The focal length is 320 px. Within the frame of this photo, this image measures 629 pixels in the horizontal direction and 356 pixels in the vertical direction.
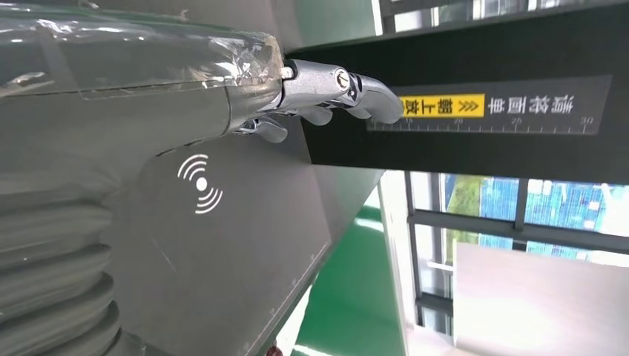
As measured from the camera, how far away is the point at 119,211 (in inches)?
8.67

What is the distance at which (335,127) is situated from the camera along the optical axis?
369 millimetres

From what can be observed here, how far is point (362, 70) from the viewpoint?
0.32m
